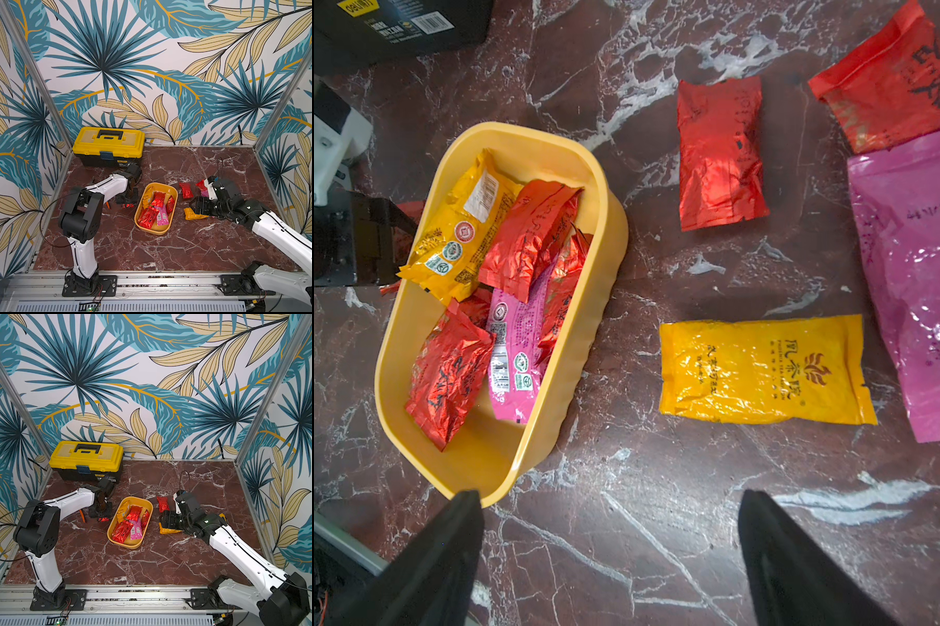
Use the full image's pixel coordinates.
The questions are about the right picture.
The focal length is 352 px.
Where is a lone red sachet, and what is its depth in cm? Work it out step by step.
Location: (721, 155)
Edge pixels: (716, 83), (725, 225)
Apparent span = √((725 - 716)² + (225 - 83)²) = 142 px
Actual span ≈ 9.3 cm
Depth = focal length × actual span / apparent span = 352 × 9.3 / 142 = 23.1 cm
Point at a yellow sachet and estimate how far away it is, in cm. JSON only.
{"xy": [764, 371], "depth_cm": 19.6}
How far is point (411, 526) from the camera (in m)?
0.356
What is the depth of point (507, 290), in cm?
28.1
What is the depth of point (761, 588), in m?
0.084
